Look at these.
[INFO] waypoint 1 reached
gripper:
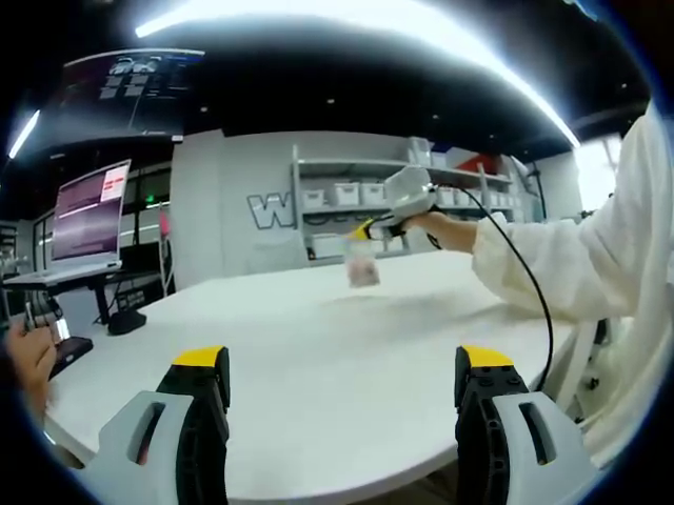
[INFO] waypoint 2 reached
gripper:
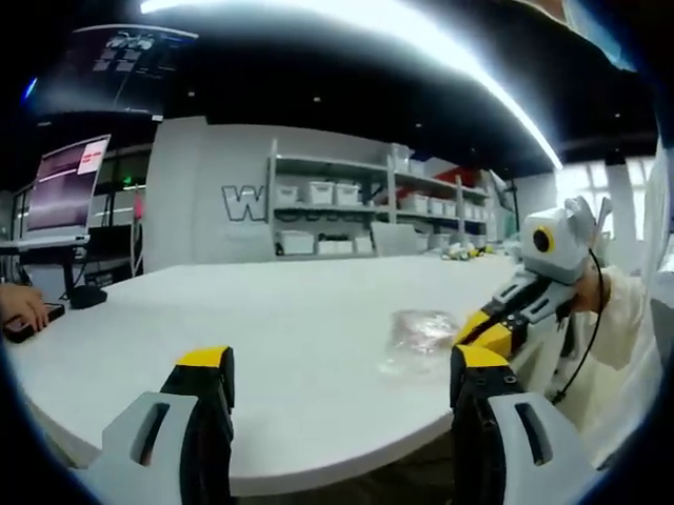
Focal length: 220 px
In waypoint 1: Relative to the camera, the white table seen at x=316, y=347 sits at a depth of 0.25 meters.
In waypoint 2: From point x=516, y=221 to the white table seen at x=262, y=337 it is 2.40 meters.
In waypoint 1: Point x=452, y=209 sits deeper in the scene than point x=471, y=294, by 3.01 meters.
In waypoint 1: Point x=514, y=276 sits 0.24 meters from the camera.
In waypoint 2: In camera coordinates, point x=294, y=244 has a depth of 2.56 meters.
